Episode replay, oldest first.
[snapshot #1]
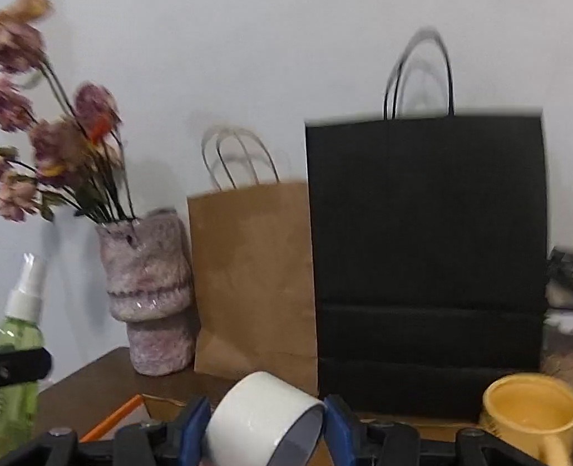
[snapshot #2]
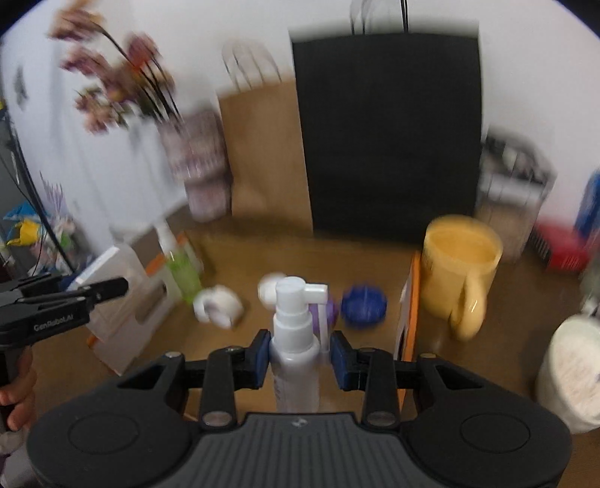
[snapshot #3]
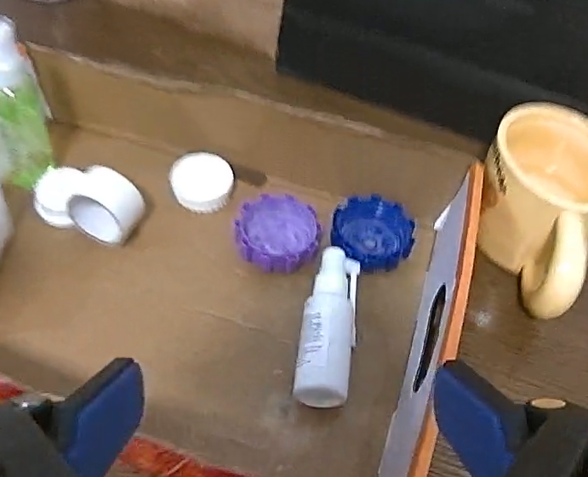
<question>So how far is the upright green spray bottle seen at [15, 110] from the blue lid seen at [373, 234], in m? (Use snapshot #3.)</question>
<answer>0.242 m</answer>
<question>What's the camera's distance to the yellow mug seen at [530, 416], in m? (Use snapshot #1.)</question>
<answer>0.321 m</answer>
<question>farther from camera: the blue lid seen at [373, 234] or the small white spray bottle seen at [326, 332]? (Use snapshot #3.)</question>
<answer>The blue lid</answer>
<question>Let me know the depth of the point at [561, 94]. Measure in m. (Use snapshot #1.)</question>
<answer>0.409 m</answer>
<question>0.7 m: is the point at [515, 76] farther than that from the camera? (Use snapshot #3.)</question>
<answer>Nope</answer>
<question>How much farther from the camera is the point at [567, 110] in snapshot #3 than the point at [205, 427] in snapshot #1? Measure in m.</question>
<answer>0.334 m</answer>
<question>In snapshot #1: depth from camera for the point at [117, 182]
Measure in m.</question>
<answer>0.666 m</answer>
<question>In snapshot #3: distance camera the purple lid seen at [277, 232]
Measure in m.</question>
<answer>0.391 m</answer>
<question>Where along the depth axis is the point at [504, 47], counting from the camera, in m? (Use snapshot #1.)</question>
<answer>0.427 m</answer>
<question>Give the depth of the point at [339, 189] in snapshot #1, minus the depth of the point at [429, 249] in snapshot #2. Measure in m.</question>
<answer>0.154 m</answer>
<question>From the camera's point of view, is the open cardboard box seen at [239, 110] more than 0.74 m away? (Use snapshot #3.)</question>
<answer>Nope</answer>
